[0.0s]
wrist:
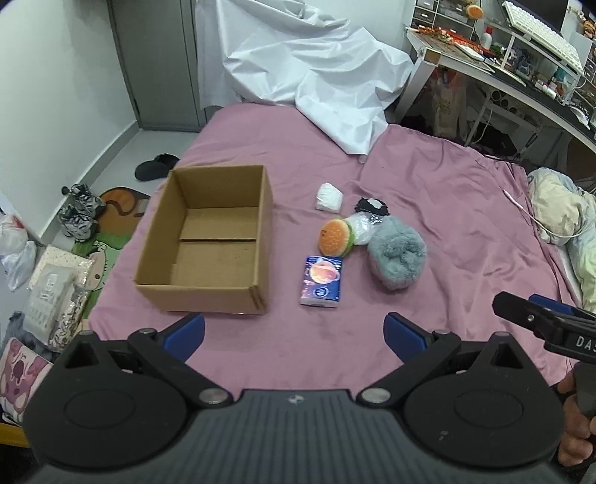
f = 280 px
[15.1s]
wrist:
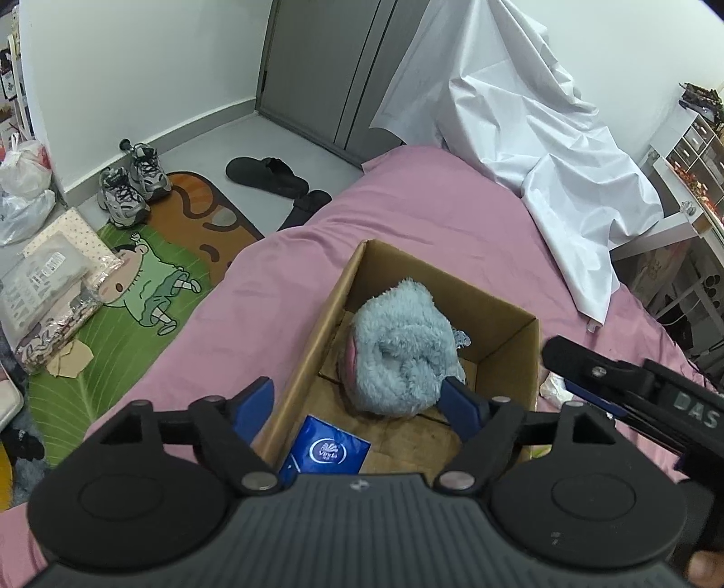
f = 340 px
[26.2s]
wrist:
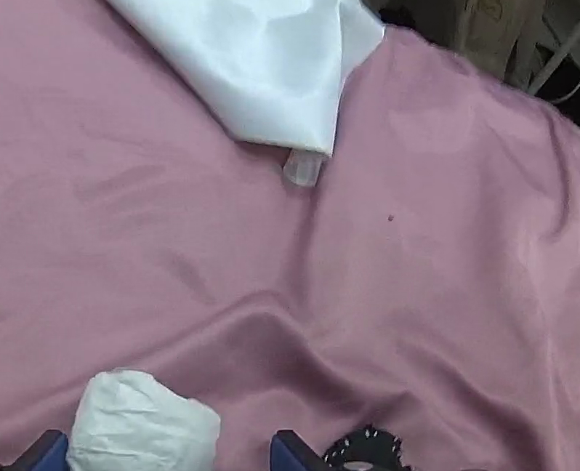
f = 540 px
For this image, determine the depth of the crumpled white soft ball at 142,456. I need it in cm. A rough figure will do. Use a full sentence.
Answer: The crumpled white soft ball at 142,456 lies at roughly 13 centimetres from the camera.
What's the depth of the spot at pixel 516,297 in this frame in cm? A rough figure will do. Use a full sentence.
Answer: The z-distance from the camera to the spot at pixel 516,297 is 25 centimetres.
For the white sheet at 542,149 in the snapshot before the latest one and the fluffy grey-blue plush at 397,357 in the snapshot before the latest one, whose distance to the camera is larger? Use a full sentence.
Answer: Of the pair the white sheet at 542,149 in the snapshot before the latest one and the fluffy grey-blue plush at 397,357 in the snapshot before the latest one, the one farther out is the white sheet.
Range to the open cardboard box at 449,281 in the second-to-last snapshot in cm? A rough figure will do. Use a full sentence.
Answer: Looking through the camera, the open cardboard box at 449,281 in the second-to-last snapshot is about 25 centimetres away.
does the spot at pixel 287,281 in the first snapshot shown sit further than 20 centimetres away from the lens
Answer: yes
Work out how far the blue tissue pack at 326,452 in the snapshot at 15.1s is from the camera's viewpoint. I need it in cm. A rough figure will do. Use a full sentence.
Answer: The distance from the camera to the blue tissue pack at 326,452 in the snapshot at 15.1s is 22 centimetres.
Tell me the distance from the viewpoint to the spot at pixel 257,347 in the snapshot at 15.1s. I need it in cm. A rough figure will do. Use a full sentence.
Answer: Relative to the camera, the spot at pixel 257,347 in the snapshot at 15.1s sits at a depth of 27 centimetres.
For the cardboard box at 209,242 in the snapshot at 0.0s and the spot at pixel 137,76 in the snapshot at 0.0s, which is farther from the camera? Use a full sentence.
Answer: Of the cardboard box at 209,242 in the snapshot at 0.0s and the spot at pixel 137,76 in the snapshot at 0.0s, the one with the larger depth is the spot at pixel 137,76 in the snapshot at 0.0s.
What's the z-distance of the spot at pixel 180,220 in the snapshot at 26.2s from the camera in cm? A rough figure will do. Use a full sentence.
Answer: The camera's distance to the spot at pixel 180,220 in the snapshot at 26.2s comes out to 21 centimetres.
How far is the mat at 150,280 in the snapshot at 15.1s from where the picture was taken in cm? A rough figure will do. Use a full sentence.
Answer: The camera sees the mat at 150,280 in the snapshot at 15.1s at a depth of 75 centimetres.
